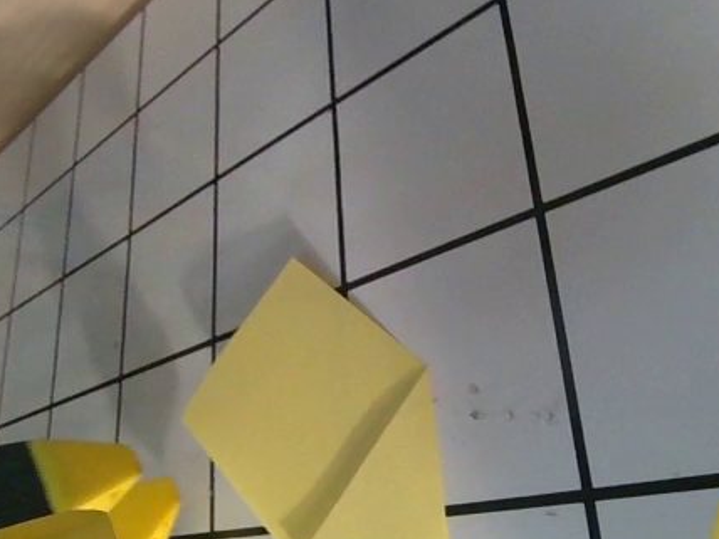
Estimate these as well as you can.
Question: Would you say the paper located at [336, 499] or pixel [553, 398] is farther from the camera?
Answer: The paper located at [336, 499]

Question: How far does the camera sit from pixel [508, 227]?
Answer: 248 millimeters

Question: Range to pixel [656, 405]?
Answer: 194 millimeters

Question: depth check: pixel [284, 57] beyond pixel [22, 96]?
Answer: No

Question: How much distance separates the camera from pixel [135, 2]?
Answer: 563 millimeters

Question: What is the distance between the camera and pixel [49, 363]?
Answer: 505 millimeters

